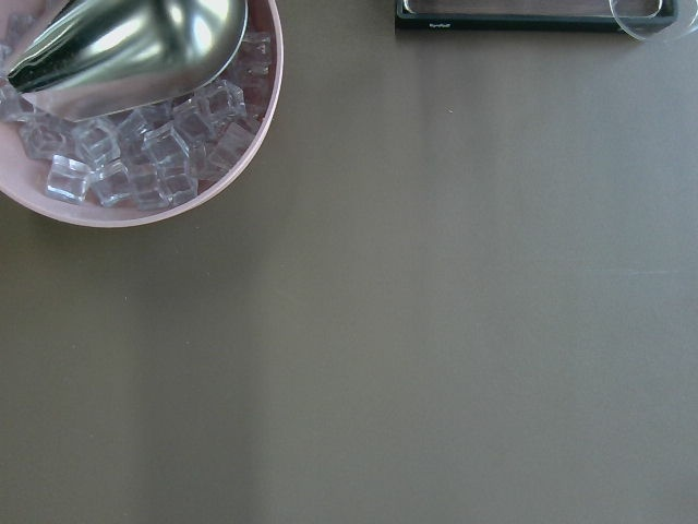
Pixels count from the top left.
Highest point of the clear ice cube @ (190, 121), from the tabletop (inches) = 2
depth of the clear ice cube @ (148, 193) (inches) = 13
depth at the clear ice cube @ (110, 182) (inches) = 13
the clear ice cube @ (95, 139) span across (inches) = 1
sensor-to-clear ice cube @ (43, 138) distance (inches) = 13
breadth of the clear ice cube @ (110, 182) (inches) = 1
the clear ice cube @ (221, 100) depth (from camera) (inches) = 13
